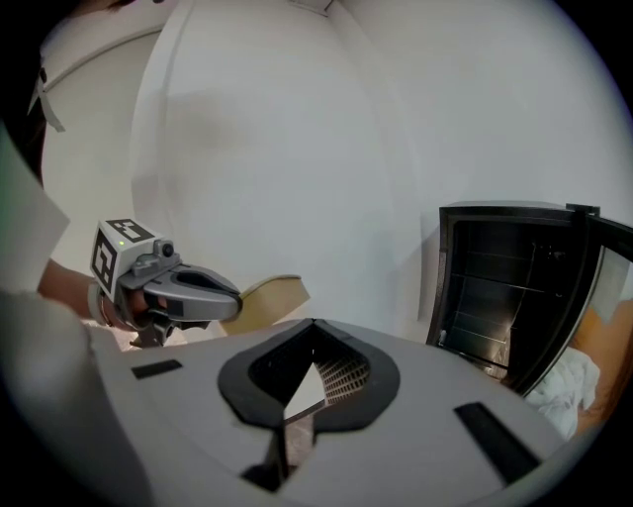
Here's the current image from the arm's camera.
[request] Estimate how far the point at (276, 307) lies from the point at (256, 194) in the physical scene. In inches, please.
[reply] 14.5 inches
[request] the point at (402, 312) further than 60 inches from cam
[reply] no
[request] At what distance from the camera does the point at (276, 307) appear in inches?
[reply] 6.6 inches
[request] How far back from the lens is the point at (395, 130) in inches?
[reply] 22.7 inches
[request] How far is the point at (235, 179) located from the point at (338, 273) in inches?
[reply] 19.5 inches
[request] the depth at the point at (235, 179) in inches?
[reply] 15.0 inches
